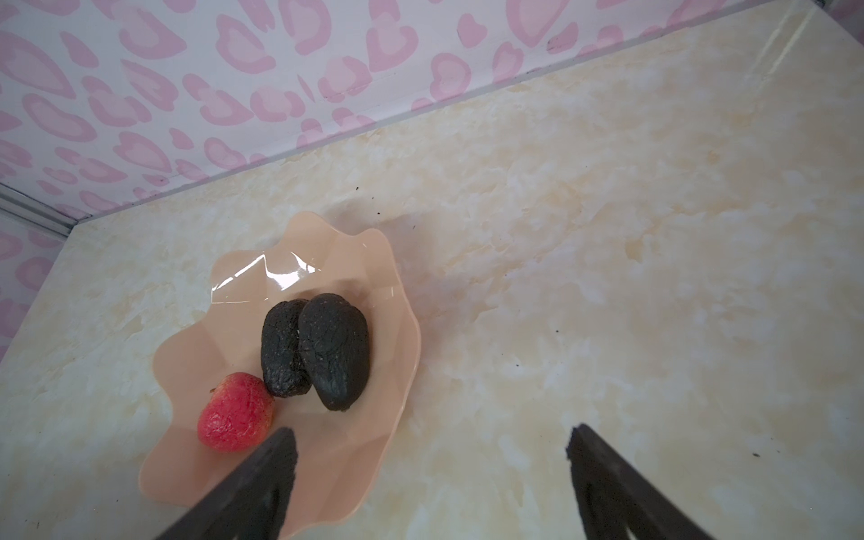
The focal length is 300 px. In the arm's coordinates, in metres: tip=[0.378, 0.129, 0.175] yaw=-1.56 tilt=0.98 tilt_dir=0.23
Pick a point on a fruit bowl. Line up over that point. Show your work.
Fruit bowl: at (319, 259)
Where the gripper would land: (490, 441)
Offset right in the picture ≈ -0.153 m
Offset up in the picture ≈ 0.155 m
Picture right, in the arm's axes = (cos(yaw), sin(yaw)) = (cos(-1.56), sin(-1.56)) = (0.011, -1.000)
Picture up, in the arm's axes = (-sin(yaw), cos(yaw)) = (1.000, 0.011)
Move = offset right × picture right + offset up × picture up = -0.153 × (0.011, -1.000) + 0.155 × (1.000, 0.011) = (0.153, 0.155) m
New position = tip + move = (0.378, 0.129) + (0.153, 0.155) = (0.531, 0.284) m
Length of the move = √(0.153² + 0.155²) = 0.218 m
Already lined up (within 0.02 m)? 0.218 ≥ 0.02, so no
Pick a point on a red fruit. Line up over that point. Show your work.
Red fruit: at (235, 419)
Where the gripper would land: (490, 441)
Offset right in the picture ≈ -0.190 m
Offset up in the picture ≈ 0.016 m
Picture right, in the arm's axes = (cos(yaw), sin(yaw)) = (cos(-1.56), sin(-1.56)) = (0.011, -1.000)
Picture up, in the arm's axes = (-sin(yaw), cos(yaw)) = (1.000, 0.011)
Move = offset right × picture right + offset up × picture up = -0.190 × (0.011, -1.000) + 0.016 × (1.000, 0.011) = (0.014, 0.190) m
New position = tip + move = (0.378, 0.129) + (0.014, 0.190) = (0.392, 0.319) m
Length of the move = √(0.014² + 0.190²) = 0.191 m
Already lined up (within 0.02 m)? 0.191 ≥ 0.02, so no
